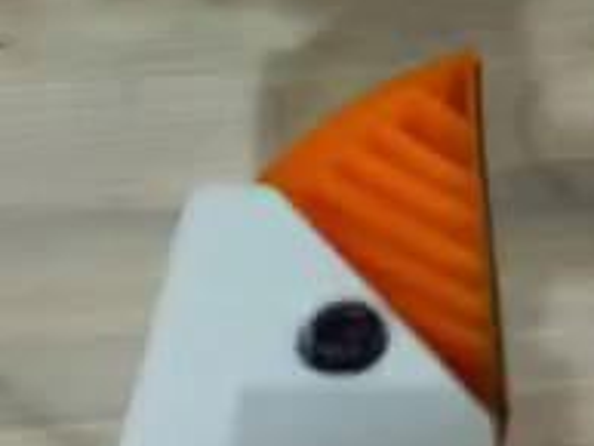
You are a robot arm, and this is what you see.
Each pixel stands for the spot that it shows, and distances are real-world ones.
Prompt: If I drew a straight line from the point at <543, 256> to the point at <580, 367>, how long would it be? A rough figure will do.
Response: around 5 centimetres

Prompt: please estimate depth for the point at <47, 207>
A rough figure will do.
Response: around 46 centimetres

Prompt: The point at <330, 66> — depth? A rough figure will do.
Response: around 45 centimetres

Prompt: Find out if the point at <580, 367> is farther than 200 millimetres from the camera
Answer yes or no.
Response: yes

